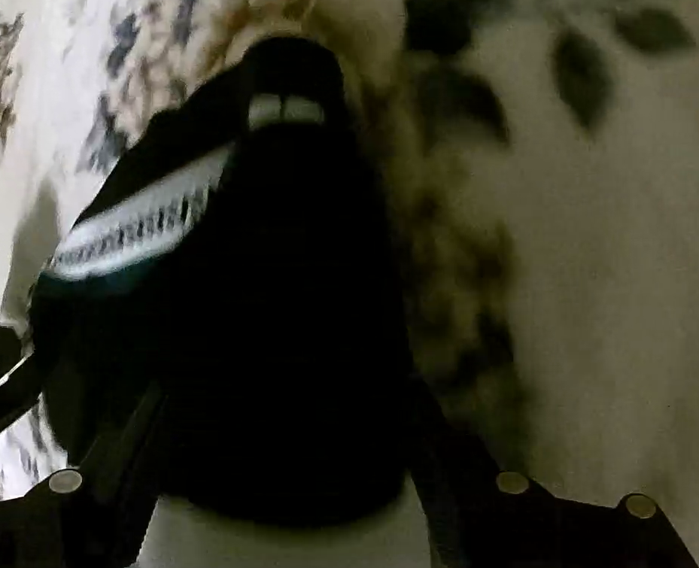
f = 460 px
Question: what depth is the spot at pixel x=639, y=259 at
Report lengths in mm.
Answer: 86 mm

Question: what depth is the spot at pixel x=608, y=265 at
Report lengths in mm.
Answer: 90 mm

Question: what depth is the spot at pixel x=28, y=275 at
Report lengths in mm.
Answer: 266 mm

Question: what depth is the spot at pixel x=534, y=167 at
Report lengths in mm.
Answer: 96 mm

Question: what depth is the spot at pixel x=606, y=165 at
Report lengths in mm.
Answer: 87 mm

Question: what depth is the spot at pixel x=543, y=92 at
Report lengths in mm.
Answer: 91 mm

